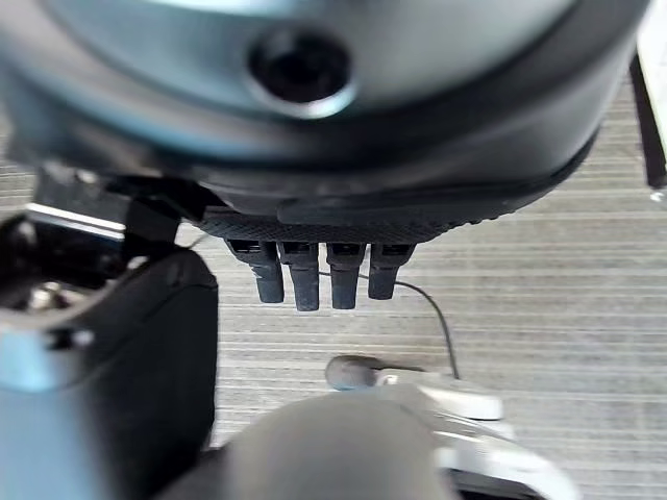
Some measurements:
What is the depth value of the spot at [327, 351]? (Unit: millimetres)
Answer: The spot at [327, 351] sits about 596mm away.
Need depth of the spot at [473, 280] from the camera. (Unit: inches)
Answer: 22.8in, roughly.
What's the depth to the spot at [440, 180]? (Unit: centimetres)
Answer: Depth: 6.3cm.
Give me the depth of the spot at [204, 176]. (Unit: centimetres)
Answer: Depth: 5.3cm.
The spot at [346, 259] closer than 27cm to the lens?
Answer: yes
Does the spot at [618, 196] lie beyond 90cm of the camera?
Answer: no
